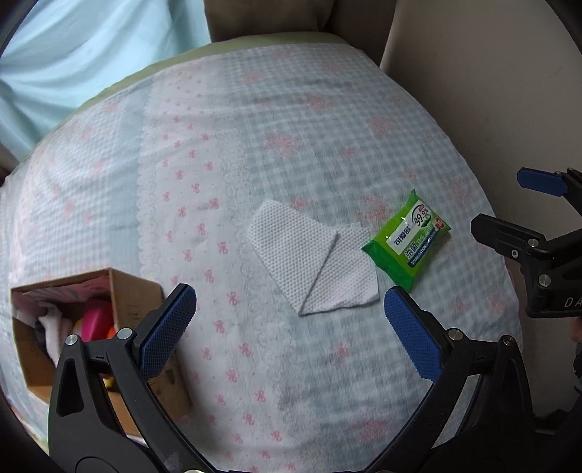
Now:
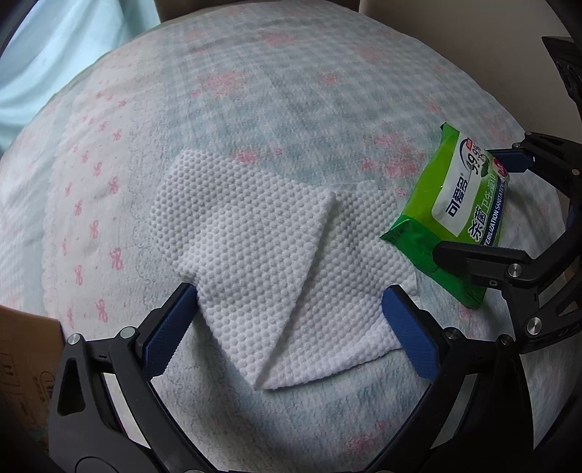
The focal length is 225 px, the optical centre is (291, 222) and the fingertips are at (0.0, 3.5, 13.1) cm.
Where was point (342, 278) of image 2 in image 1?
[338, 266]
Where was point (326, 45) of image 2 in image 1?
[350, 116]
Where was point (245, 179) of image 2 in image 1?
[299, 219]
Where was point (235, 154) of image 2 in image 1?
[294, 200]
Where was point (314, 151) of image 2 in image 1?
[334, 205]
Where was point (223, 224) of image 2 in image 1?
[288, 238]
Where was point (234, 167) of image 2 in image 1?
[294, 213]
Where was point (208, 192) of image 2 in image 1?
[281, 222]
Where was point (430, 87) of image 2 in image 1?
[414, 158]
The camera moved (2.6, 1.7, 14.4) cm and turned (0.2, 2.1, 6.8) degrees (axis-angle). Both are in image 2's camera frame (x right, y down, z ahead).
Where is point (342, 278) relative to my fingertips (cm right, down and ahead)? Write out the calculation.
Match in image 1: (338, 266)
Lens distortion: small
Without the rotation = (338, 266) rotated by (-0.2, -2.1, -6.8) degrees = (334, 261)
Disparity in y = 261 - 278 = -17 px
Pixels from centre = 261 - 222 = 39 px
Depth = (focal length * move down - pixels from centre * move ahead) / disparity = (225 * 1.7 - 39 * 14.4) / (-17) = (382.5 - 561.6) / (-17) = -179.1 / (-17) = 10.5 cm
Right of the camera = (x - centre x) * depth / focal length = (342 - 291) * 10.5 / 225 = 2.4 cm
Down from the camera = (y - centre y) * depth / focal length = (278 - 222) * 10.5 / 225 = 2.6 cm
From the fingertips = (right, down, depth) - fingertips = (2.4, 2.6, 10.5) - (0.0, 3.5, 13.1) = (2.4, -0.9, -2.6) cm
Between the fingers? maybe
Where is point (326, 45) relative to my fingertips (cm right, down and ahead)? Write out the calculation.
Match in image 1: (350, 116)
Lens distortion: too large to triangulate
Estimated depth ≈ 19.5 cm
Right of the camera ≈ 4.0 cm
Down from the camera ≈ -20.3 cm
From the fingertips = (right, down, depth) - fingertips = (4.0, -20.3, 19.5) - (0.0, 3.5, 13.1) = (4.0, -23.8, 6.4) cm
Between the fingers? no
